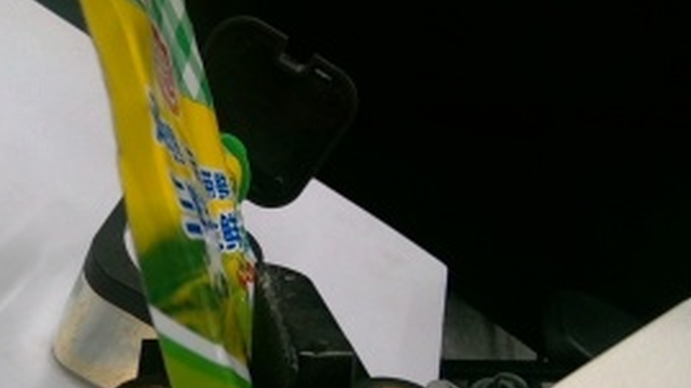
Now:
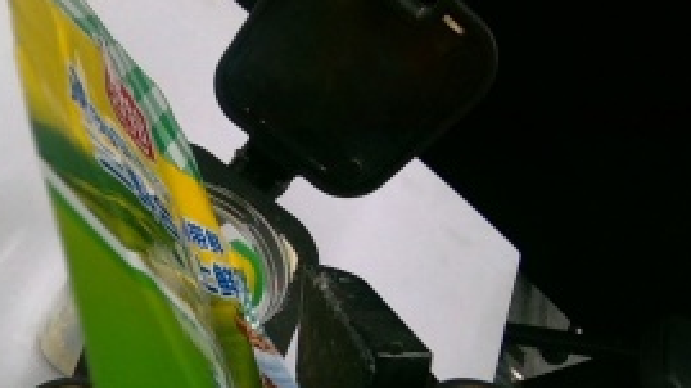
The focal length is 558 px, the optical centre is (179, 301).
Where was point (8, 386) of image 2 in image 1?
[32, 386]
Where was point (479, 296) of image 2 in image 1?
[414, 301]
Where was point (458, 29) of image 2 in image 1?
[327, 77]
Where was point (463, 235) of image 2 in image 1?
[394, 254]
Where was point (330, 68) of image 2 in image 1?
[247, 114]
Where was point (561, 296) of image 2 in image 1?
[519, 328]
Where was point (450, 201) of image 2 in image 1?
[379, 229]
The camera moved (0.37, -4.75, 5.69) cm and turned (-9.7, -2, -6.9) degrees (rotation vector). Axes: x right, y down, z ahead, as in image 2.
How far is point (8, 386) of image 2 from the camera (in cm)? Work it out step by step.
Match in image 1: (32, 386)
Lens distortion: small
Without the rotation = (32, 386) rotated by (9.7, 2, 6.9) degrees = (50, 274)
Parallax in y = 274 - 386 = -112 px
Pixels from centre = 274 - 301 = -27 px
Depth = (focal length · move down - pixels from centre · move ahead) / parallax = (558 · (-4.75) - (-27) · 5.69) / (-112) = (-2650.5 - (-153.63)) / (-112) = -2496.87 / (-112) = 22.3 cm
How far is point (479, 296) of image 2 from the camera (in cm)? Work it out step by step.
Match in image 1: (414, 301)
Lens distortion: small
Without the rotation = (414, 301) rotated by (9.7, 2, 6.9) degrees = (444, 236)
Parallax in y = 236 - 296 = -60 px
Pixels from centre = 236 - 301 = -65 px
Depth = (focal length · move down - pixels from centre · move ahead) / parallax = (558 · (-4.75) - (-65) · 5.69) / (-60) = (-2650.5 - (-369.85)) / (-60) = -2280.65 / (-60) = 38.0 cm
